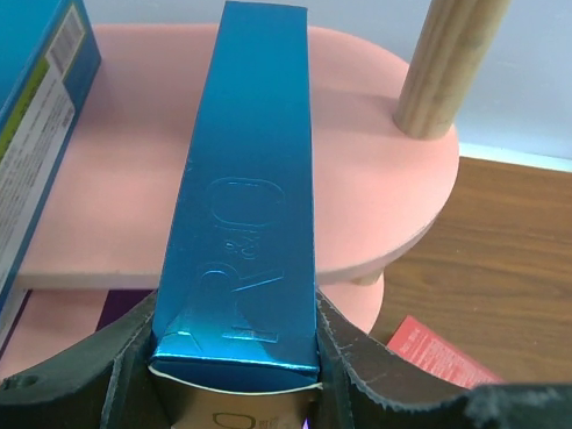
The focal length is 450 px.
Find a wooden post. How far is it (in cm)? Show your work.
Position in the image: (462, 34)
Endpoints: (427, 16), (488, 45)
Span in pixels = √((488 - 427)² + (45 - 16)²) = 68 px
Actual span ≈ 2.8 cm
Depth = focal length × actual span / span in pixels = 450 × 2.8 / 68 = 18.5 cm
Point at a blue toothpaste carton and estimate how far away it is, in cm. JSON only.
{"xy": [249, 173], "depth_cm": 14.6}
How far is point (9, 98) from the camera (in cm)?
18.0
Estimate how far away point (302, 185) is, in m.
0.143
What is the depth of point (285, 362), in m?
0.107
